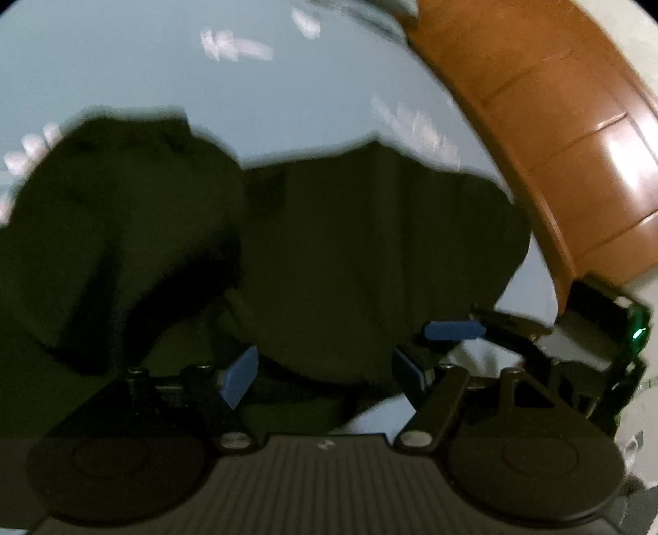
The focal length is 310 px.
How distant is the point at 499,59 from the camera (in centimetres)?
63.2

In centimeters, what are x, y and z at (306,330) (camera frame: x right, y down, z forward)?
(-1.5, 3.9, 22.1)

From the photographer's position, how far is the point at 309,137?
0.32m

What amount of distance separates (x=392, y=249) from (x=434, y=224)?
9.8 cm

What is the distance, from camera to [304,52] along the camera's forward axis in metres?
0.41

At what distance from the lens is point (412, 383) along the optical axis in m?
0.11

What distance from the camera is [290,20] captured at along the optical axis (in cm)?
45.9

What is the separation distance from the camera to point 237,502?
4.3 centimetres

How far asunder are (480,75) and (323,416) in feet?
3.22

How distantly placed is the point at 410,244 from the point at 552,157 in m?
0.62

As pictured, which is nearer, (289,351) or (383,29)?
(289,351)

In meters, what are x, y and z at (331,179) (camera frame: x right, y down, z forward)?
(0.004, -0.096, 0.291)

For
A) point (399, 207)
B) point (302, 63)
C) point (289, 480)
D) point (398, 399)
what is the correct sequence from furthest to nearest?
point (302, 63), point (399, 207), point (398, 399), point (289, 480)

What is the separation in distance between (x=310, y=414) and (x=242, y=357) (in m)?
0.11

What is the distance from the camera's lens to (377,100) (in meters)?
0.47

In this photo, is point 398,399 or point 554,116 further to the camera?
point 554,116

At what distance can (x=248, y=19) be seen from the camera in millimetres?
382
